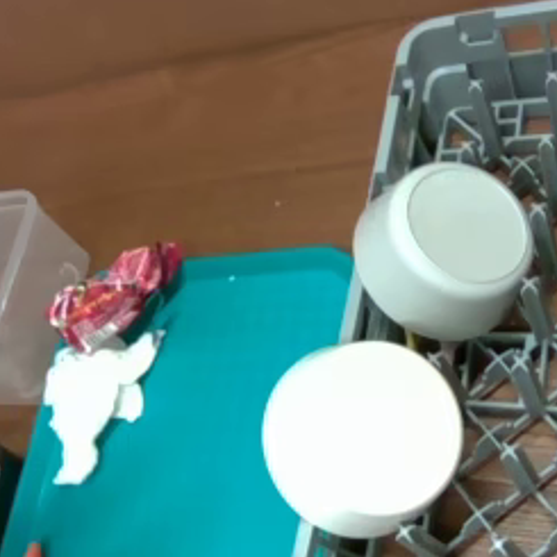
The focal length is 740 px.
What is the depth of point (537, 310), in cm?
45.9
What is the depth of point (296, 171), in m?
0.669
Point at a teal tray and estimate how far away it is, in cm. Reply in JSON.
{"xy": [167, 537], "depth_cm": 57.0}
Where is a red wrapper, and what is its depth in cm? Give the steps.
Location: (96, 305)
Edges: (60, 330), (181, 258)
Size in the image = √((181 − 60)² + (330 − 258)²) = 141 px
Physical size ≈ 12.5 cm
Distance = focal length × physical size / size in the image = 740 × 12.5 / 141 = 65.6 cm
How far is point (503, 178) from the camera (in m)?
0.570
